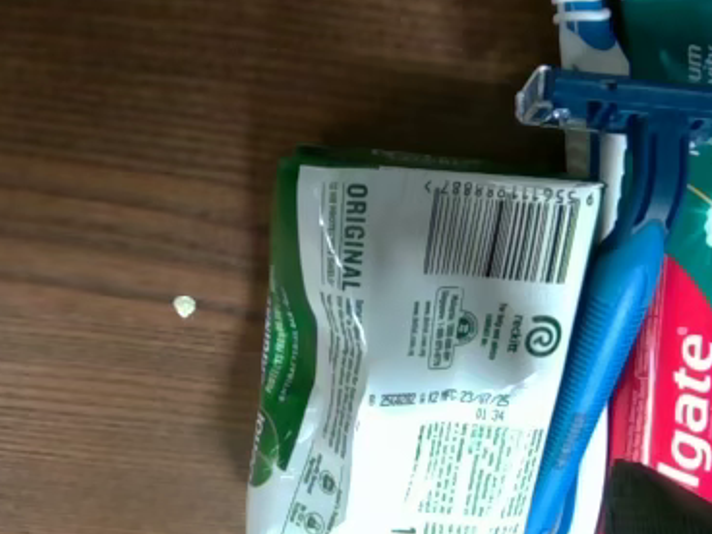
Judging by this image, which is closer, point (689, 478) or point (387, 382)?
point (387, 382)

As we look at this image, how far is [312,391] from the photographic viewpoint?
0.120 metres

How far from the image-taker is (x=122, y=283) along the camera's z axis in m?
0.134

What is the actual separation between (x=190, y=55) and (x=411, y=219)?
2.25 inches

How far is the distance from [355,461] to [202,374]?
4.5 centimetres

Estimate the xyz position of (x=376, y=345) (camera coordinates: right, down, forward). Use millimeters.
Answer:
(3, 13, 110)

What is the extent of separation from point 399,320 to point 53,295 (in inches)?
3.09

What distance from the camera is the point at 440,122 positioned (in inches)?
5.23

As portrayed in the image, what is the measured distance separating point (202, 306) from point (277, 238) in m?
0.032

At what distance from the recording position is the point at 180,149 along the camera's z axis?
0.420ft

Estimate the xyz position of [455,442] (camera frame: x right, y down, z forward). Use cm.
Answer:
(1.8, 3.3, 12.1)

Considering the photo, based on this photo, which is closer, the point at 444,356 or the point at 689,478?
the point at 444,356

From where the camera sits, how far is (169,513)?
0.495 ft

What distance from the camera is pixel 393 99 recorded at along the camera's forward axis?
0.130 metres

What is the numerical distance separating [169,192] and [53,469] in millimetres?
75

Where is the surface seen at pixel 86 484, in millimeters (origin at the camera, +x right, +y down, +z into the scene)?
(-66, 54, 146)

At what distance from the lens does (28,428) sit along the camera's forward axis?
14.1cm

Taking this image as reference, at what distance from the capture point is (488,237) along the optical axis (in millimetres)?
111

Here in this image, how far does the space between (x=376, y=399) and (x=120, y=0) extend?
9.1cm

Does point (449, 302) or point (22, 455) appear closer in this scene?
point (449, 302)

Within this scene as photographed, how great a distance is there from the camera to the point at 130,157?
0.127m
